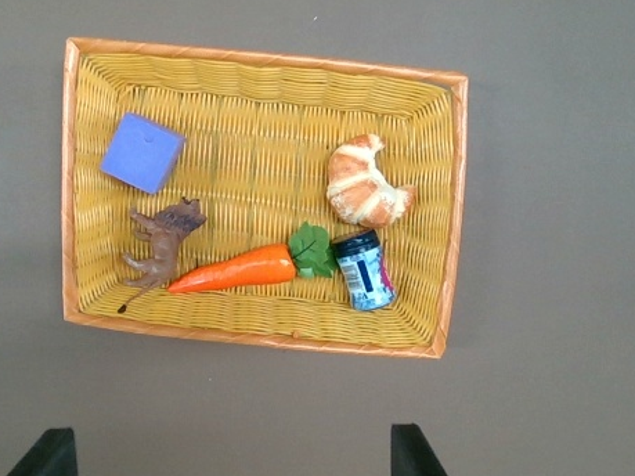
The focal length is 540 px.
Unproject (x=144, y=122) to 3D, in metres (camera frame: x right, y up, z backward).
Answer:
(-0.169, 0.113, -0.509)

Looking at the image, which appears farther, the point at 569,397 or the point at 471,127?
the point at 569,397

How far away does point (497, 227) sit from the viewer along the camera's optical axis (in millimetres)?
612

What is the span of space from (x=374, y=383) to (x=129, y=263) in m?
0.31

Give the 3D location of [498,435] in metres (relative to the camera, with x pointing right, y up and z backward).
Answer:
(0.209, -0.229, -0.637)

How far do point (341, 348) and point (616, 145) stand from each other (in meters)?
0.38

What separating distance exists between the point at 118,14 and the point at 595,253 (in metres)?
0.59

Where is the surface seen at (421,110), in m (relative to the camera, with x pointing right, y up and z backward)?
(0.107, 0.134, -0.570)

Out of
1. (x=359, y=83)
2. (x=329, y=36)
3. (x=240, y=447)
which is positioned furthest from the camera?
(x=240, y=447)

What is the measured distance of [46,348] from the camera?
0.59m

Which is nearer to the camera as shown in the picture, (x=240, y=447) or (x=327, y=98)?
(x=327, y=98)

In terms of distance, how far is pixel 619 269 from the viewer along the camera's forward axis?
24.67 inches

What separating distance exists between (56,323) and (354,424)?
36.3 cm

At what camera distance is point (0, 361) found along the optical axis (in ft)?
1.93

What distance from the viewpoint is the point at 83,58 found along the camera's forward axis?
499 millimetres

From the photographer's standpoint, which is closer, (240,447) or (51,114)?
(51,114)

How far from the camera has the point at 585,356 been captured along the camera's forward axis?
0.63 m

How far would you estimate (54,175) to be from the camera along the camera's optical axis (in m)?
0.57

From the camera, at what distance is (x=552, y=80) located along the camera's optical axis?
23.61 inches

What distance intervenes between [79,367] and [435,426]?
417 mm

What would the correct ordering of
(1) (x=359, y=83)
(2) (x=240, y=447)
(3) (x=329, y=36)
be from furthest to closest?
(2) (x=240, y=447), (3) (x=329, y=36), (1) (x=359, y=83)

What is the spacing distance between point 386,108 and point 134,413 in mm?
445

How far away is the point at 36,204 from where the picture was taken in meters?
0.57
